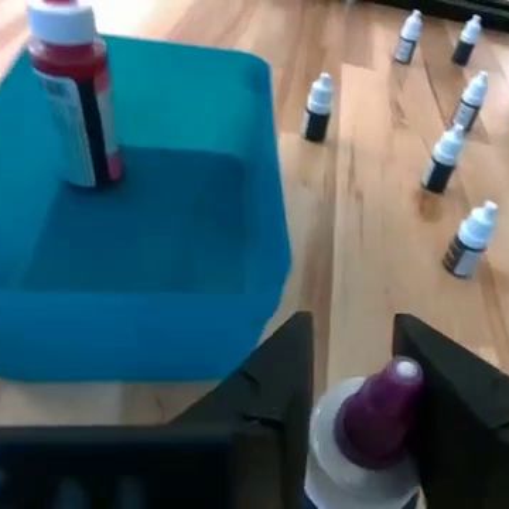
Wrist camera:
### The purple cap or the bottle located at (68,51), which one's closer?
For the bottle located at (68,51) versus the purple cap, closer to the camera is the purple cap.

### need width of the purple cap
Measured across, the purple cap comes to 1.4 cm.

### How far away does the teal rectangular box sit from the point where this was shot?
Judging by eye, the teal rectangular box is 22.3 cm from the camera.

